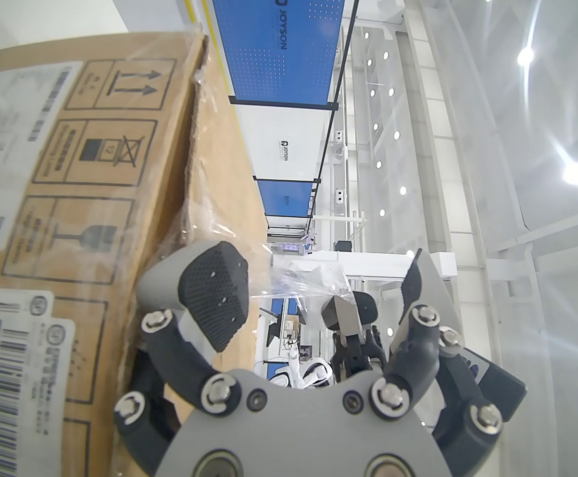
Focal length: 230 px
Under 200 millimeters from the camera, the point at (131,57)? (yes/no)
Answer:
yes
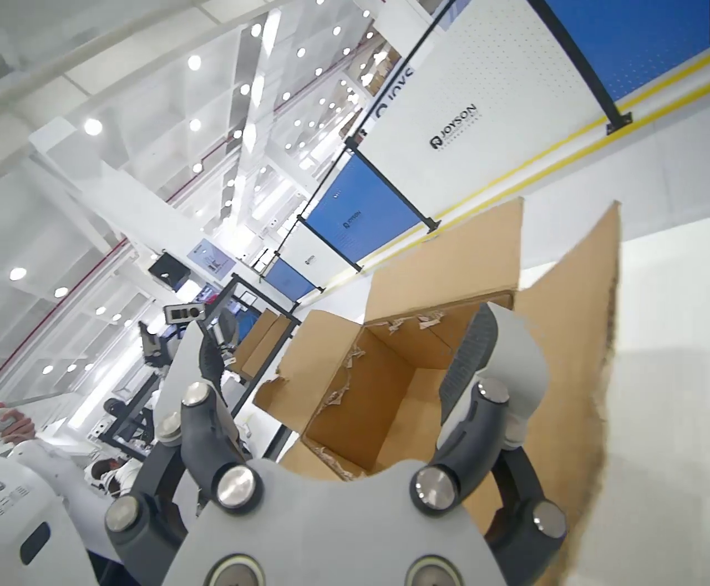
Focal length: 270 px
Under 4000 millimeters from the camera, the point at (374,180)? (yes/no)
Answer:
yes
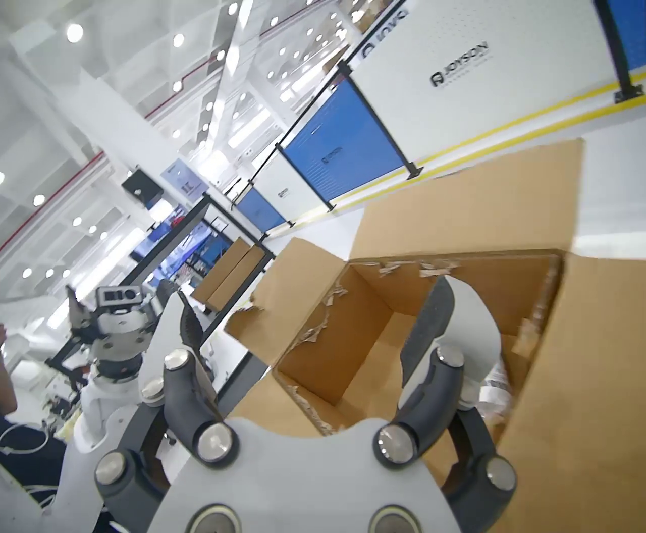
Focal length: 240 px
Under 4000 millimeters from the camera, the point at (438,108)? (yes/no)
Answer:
yes
